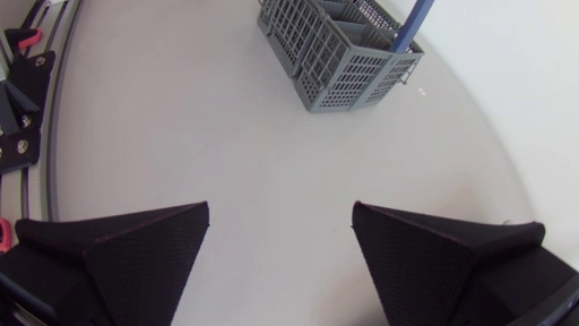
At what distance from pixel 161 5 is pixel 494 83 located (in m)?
0.813

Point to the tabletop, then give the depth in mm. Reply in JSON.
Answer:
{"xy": [215, 99], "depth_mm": 292}

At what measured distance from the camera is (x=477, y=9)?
473 millimetres

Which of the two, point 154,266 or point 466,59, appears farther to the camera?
point 466,59

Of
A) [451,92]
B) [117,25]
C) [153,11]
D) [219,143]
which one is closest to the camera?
[219,143]

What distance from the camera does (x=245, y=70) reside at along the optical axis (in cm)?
33.0

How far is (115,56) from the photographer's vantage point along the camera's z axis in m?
0.270

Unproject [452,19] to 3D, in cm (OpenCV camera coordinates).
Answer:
(48.7, -40.7, 55.6)

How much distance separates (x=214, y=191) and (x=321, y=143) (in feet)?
0.469

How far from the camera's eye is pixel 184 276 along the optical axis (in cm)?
8.3

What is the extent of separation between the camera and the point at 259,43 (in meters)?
0.366

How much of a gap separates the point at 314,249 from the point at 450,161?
1.030 feet

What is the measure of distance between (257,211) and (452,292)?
214 mm

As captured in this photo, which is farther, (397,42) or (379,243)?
(397,42)

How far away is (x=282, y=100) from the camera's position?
1.067 ft

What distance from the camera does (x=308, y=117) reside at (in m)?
0.326

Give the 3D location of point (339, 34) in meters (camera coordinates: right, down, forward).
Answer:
(0.052, -0.129, 0.234)

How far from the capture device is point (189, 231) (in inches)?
3.42
